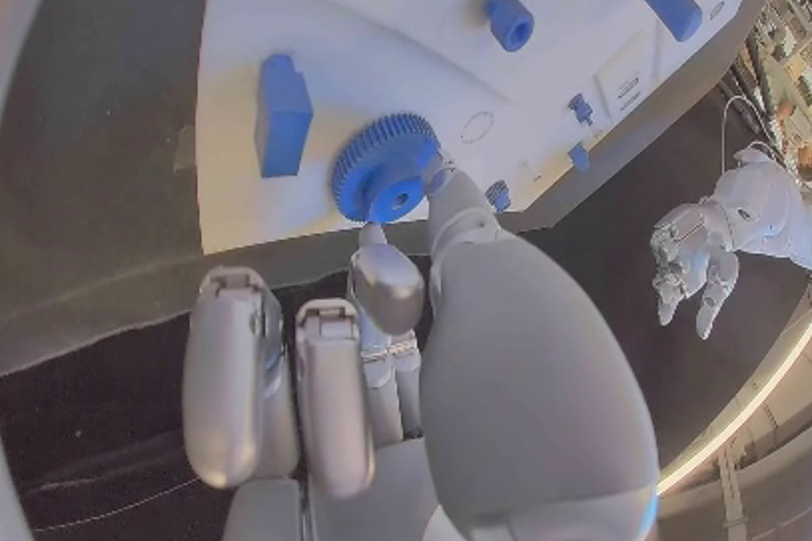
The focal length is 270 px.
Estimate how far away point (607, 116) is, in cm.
24.9
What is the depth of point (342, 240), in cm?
18.0
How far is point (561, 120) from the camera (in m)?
0.206
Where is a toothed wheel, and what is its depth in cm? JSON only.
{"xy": [386, 170], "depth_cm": 11.8}
